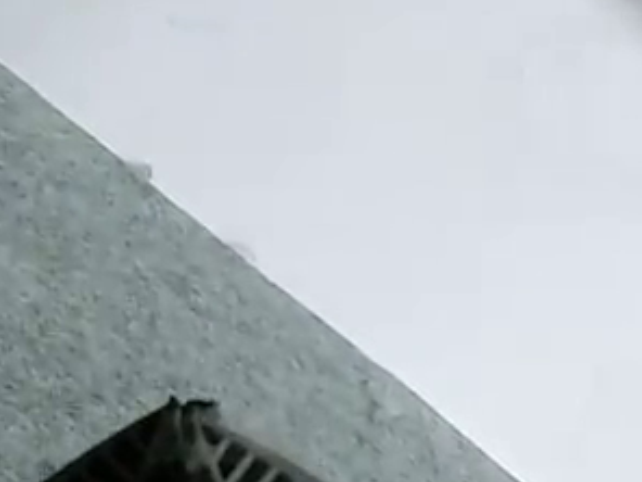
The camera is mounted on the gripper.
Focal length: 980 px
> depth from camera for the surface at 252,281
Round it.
~47 centimetres.
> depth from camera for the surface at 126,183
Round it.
~44 centimetres.
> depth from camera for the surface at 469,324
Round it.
~49 centimetres.
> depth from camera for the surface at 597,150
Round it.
~45 centimetres.
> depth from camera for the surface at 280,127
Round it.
~46 centimetres.
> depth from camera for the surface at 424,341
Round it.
~49 centimetres.
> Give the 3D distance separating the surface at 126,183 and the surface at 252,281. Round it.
~8 centimetres.
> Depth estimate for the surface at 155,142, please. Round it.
~46 centimetres.
